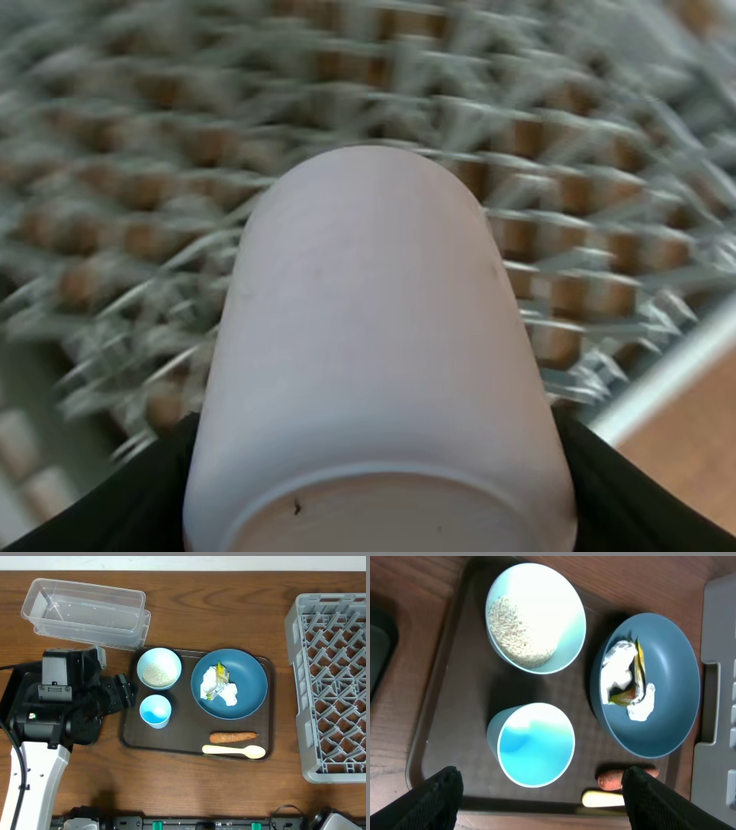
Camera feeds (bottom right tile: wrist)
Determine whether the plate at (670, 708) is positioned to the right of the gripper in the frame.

yes

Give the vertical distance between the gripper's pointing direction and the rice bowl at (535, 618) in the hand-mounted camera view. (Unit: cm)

On the wrist cam picture, the rice bowl at (535, 618) is away from where the fingers aim, vertically, by 2.2 cm up.

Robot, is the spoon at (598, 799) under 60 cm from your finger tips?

yes

